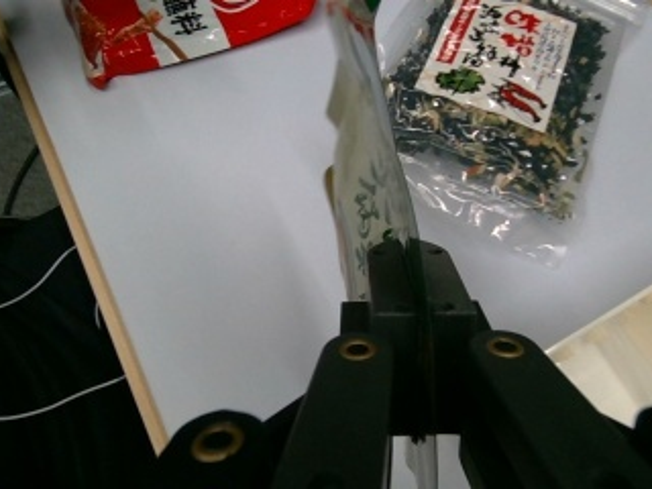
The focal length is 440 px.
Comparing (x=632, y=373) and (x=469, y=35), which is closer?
(x=632, y=373)

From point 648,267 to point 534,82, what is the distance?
0.517 ft

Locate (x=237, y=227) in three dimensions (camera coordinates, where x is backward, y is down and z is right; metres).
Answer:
(-0.319, -0.012, -0.061)

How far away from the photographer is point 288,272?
30.4cm

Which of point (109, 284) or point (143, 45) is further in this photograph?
point (143, 45)

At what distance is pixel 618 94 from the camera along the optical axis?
34.0cm

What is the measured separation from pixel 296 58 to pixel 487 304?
0.25m

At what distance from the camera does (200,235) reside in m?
0.32

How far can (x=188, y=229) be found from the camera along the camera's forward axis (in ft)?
1.05

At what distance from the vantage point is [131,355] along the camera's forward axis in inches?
11.67

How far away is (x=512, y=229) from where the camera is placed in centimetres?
29.6

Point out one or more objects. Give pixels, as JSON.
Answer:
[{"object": "thin sachet", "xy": [369, 192]}]

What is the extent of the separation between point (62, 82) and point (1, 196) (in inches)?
35.78

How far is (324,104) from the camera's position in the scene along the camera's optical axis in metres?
0.35

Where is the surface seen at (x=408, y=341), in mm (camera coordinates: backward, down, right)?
(-76, 17, 14)

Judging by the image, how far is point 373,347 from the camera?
6.9 cm

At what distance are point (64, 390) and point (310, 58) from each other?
1.060 feet

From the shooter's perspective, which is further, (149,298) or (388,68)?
(388,68)
